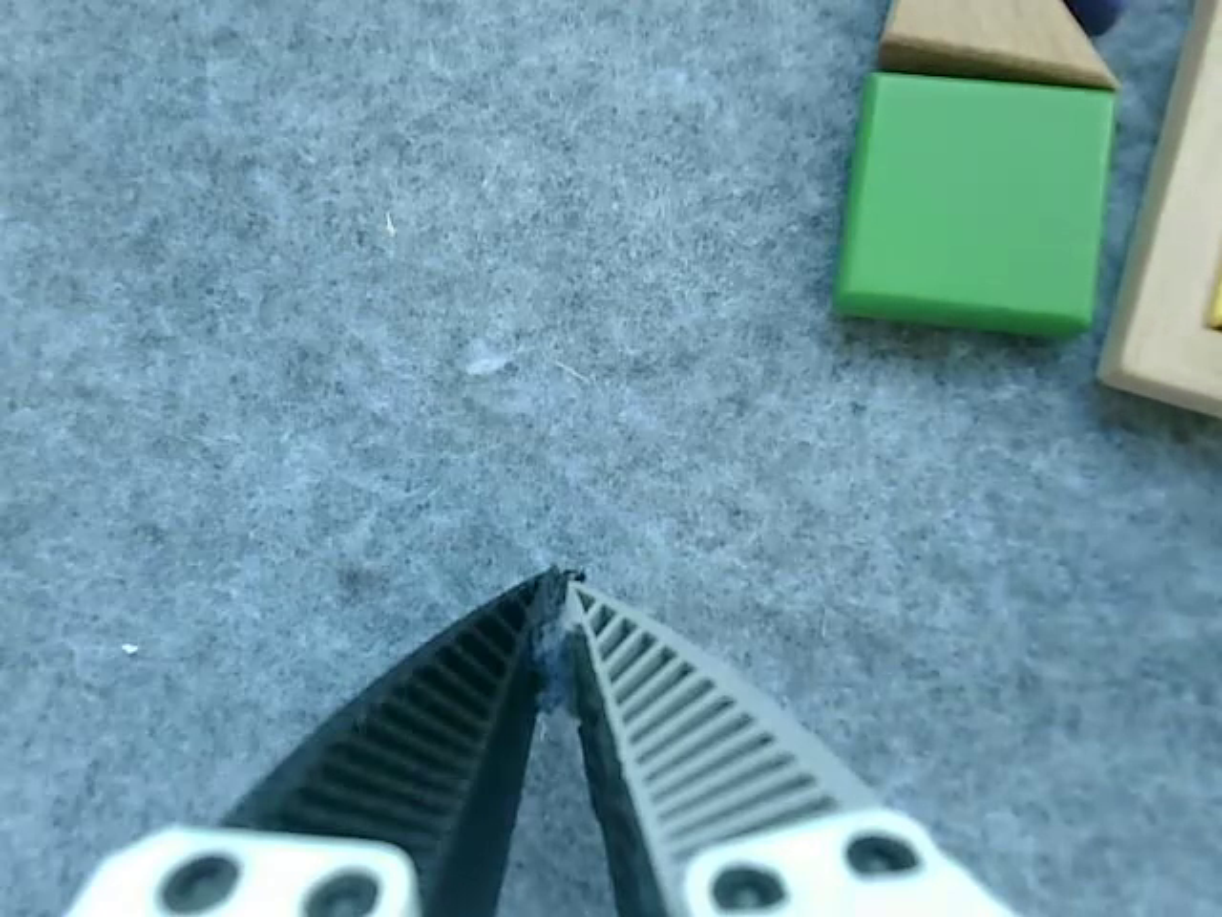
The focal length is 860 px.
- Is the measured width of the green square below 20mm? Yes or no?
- no
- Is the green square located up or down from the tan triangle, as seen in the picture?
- down
